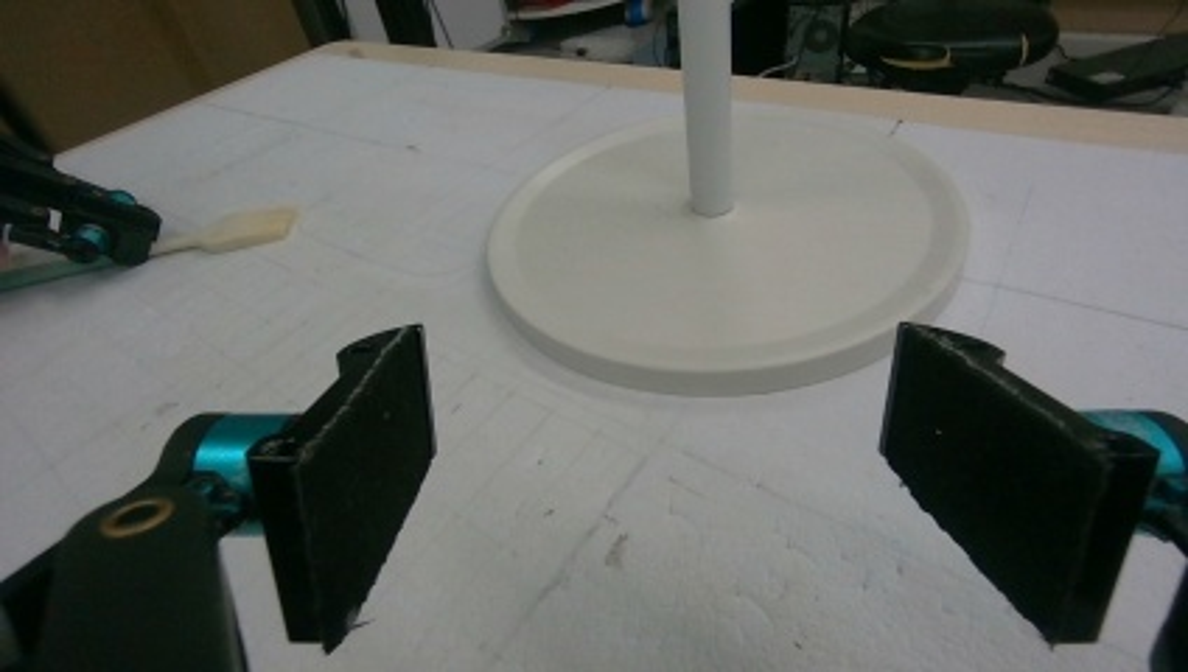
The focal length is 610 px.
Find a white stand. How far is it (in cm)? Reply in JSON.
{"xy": [687, 301], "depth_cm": 22.9}
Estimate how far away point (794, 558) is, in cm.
16.1
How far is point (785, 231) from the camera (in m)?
0.252
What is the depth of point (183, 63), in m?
1.644
